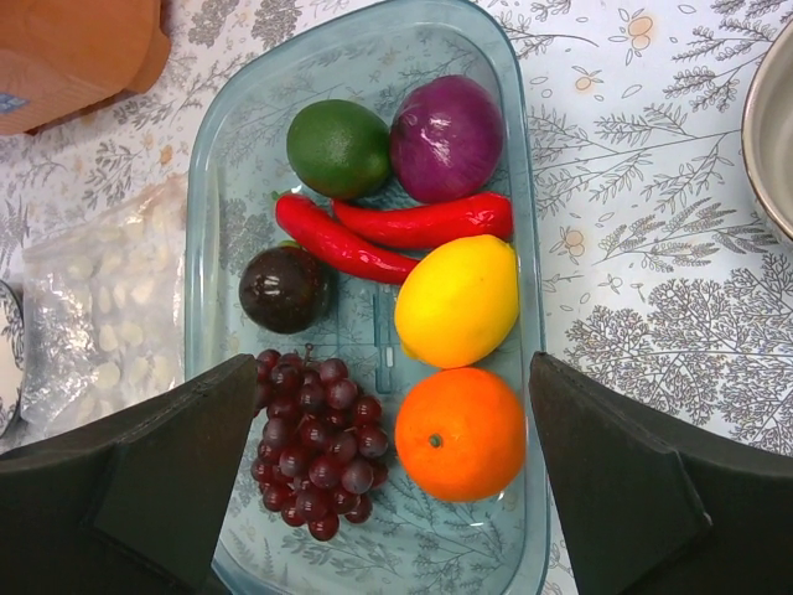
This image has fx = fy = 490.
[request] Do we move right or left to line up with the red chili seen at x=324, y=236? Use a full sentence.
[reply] To grasp the red chili seen at x=324, y=236, the jaws have to slide left.
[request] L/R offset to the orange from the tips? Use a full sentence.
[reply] The lateral offset of the orange from the gripper fingertips is 3.5cm to the right.
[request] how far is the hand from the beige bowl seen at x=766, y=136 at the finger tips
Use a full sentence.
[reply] Measured from the fingertips, the beige bowl is 21.3cm away.
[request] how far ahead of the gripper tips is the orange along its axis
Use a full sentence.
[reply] The axial distance from the jaws to the orange is 3.4cm.
